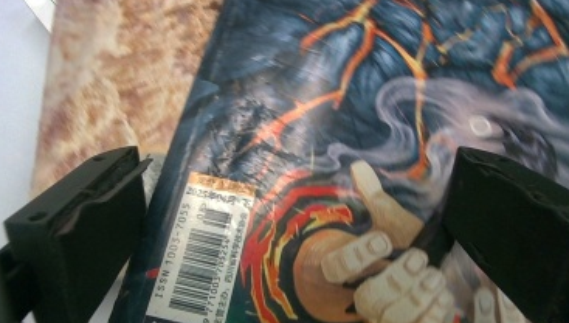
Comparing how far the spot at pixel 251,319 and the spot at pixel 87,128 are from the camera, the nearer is the spot at pixel 251,319.
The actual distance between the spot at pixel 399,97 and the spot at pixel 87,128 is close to 0.10m.
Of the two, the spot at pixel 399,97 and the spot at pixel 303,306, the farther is the spot at pixel 399,97.
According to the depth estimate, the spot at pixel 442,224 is 0.09m from the camera.
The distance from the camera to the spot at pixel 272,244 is 0.09m.
